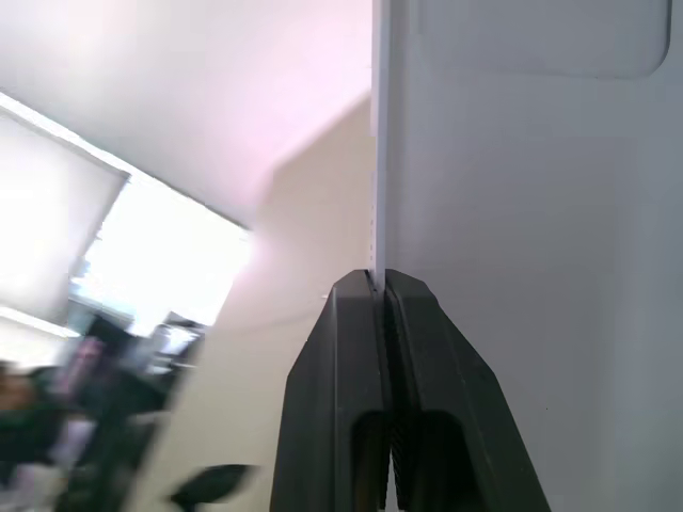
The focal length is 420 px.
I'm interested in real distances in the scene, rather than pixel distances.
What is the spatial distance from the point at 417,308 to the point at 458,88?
0.215 feet

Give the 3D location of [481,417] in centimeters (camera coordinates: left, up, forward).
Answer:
(-2.0, -2.2, 5.9)

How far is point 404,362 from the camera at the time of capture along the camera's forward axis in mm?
66

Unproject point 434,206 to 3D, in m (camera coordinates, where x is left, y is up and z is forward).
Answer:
(-0.024, 0.013, 0.105)

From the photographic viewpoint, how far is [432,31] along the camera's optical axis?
0.352 feet

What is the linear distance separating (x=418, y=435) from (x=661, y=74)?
13.1 centimetres

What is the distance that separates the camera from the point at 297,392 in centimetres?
6.2

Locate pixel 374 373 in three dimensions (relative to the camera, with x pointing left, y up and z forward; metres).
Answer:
(-0.005, -0.017, 0.061)

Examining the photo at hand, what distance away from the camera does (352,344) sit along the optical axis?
66mm

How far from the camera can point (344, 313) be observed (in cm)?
7.2

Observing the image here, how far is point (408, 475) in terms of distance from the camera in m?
0.063

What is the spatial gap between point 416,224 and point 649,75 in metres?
0.087

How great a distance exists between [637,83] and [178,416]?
2.767ft

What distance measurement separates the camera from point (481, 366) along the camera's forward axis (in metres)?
0.065

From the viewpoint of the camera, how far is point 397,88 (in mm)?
105

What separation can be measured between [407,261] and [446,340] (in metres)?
0.037

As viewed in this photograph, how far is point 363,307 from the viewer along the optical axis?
0.074 metres
